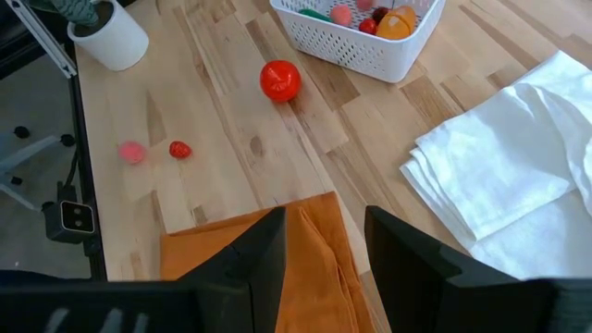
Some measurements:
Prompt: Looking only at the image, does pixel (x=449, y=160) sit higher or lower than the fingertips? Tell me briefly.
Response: Pixel (x=449, y=160) is higher in the image.

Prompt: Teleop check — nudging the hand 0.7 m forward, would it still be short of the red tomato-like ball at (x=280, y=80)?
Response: No.

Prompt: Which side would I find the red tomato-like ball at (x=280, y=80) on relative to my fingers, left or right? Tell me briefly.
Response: For the red tomato-like ball at (x=280, y=80), it's left.

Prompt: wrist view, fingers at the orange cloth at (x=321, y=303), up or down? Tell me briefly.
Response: Shift down.

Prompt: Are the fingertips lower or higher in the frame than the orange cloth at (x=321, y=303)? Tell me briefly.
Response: In the frame, the fingertips appear higher than the orange cloth at (x=321, y=303).

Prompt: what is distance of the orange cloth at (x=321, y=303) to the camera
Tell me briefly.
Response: I'd say 0.307 m.

